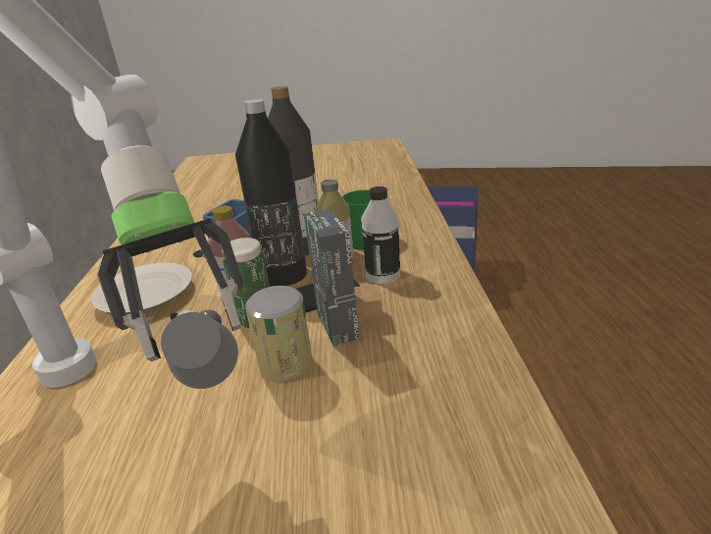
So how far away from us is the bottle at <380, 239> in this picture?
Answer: roughly 806 mm
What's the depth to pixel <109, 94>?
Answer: roughly 490 mm
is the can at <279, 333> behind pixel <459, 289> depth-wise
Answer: no
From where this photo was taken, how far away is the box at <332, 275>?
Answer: roughly 653 mm
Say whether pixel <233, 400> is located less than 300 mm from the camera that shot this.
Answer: no
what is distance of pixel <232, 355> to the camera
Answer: roughly 483 mm
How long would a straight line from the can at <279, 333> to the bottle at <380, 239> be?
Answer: roughly 274 mm
